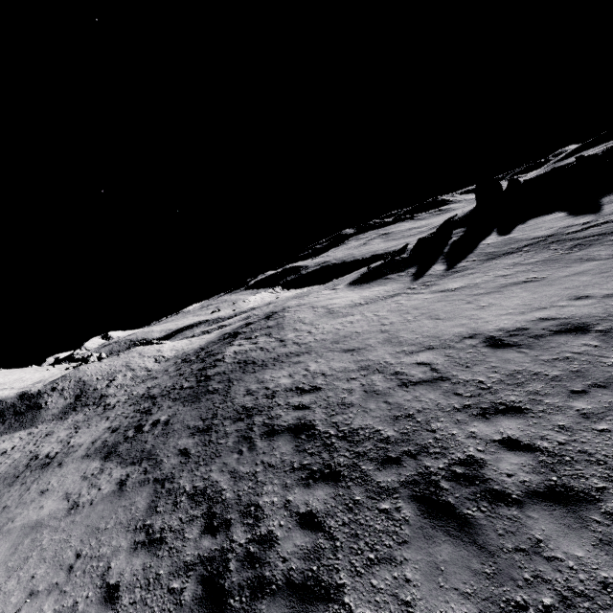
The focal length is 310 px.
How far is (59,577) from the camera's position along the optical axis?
6.83 metres

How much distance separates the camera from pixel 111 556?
6844mm

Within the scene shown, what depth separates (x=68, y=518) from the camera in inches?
346

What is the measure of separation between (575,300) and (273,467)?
11068mm

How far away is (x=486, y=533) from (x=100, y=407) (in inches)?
988

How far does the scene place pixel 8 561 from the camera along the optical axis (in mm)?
7965

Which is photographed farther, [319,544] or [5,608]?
[5,608]

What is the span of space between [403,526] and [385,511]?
1.36 feet

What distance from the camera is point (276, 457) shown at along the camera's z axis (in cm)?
796

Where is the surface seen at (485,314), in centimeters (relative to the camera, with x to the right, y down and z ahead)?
(688, 31, 1181)

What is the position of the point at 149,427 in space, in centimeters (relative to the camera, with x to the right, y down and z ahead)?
(-673, 521, 1317)

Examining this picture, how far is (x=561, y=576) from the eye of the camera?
12.5ft

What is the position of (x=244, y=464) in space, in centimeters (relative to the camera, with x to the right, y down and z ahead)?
(-165, 421, 819)

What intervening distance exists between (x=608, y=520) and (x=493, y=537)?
147 centimetres

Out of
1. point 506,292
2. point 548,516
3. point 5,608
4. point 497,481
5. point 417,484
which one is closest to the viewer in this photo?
point 548,516

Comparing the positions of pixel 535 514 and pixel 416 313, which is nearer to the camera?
pixel 535 514

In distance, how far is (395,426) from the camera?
740cm

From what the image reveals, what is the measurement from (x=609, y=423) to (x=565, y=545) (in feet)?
8.70

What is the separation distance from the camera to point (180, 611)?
5.15 meters

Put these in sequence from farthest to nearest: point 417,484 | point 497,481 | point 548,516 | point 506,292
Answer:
1. point 506,292
2. point 417,484
3. point 497,481
4. point 548,516

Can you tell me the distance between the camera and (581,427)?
18.4 ft

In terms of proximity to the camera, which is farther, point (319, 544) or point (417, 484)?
point (417, 484)

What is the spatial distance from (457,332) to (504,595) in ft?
27.2
